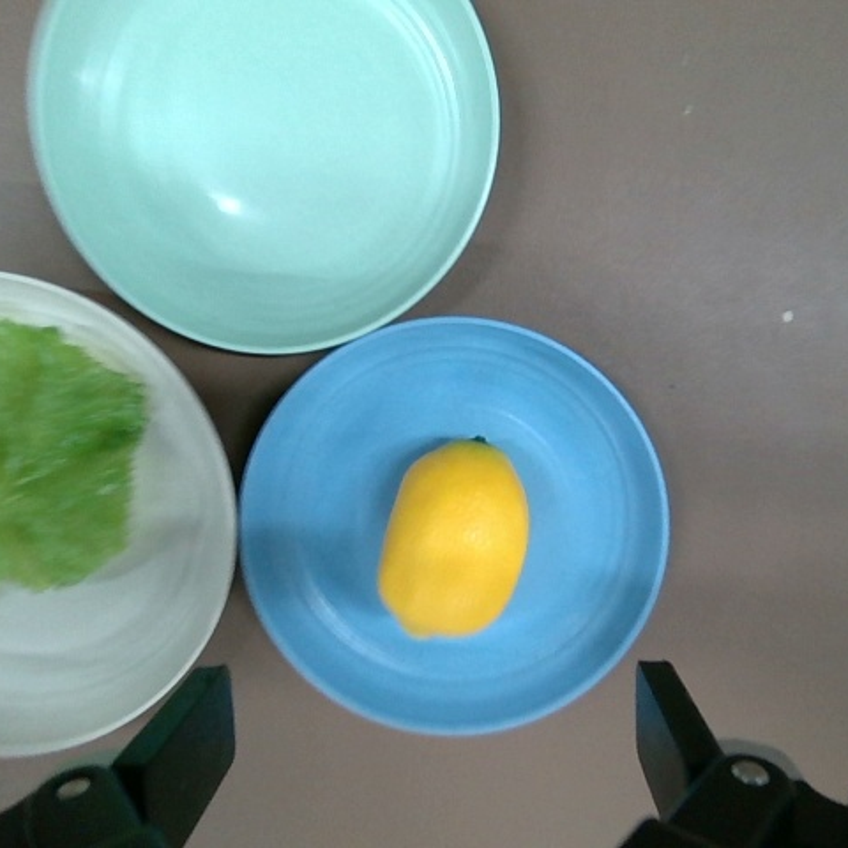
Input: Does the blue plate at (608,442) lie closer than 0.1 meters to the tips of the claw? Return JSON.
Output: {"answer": false}
